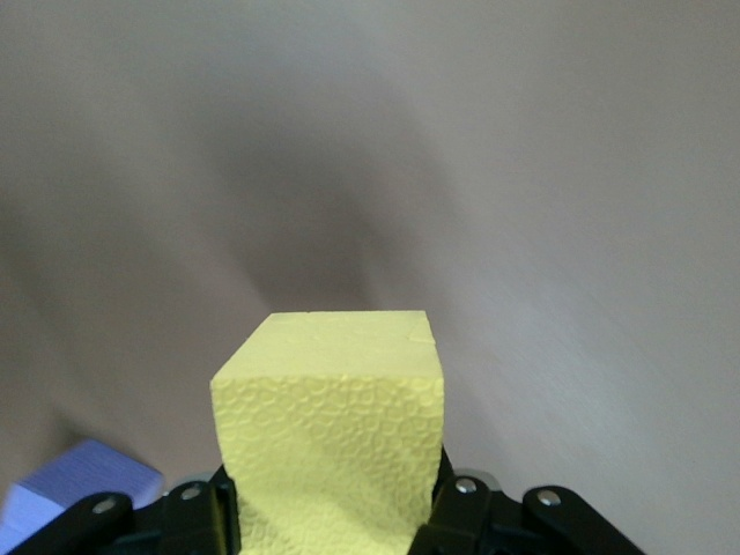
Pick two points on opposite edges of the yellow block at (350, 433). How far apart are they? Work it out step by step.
Physical span ~ 5.7 cm
Opposite edges: (217, 433), (441, 433)
Span in pixels = 441 - 217 = 224 px
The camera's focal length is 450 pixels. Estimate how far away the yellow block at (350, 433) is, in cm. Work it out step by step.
Depth = focal length * physical span / span in pixels = 450 * 5.7 / 224 = 11.5 cm
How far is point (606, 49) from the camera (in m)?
0.244
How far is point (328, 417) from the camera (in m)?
0.111
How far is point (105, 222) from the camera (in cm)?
29.2
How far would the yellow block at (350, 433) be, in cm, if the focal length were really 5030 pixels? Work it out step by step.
Depth = focal length * physical span / span in pixels = 5030 * 5.7 / 224 = 128.0 cm
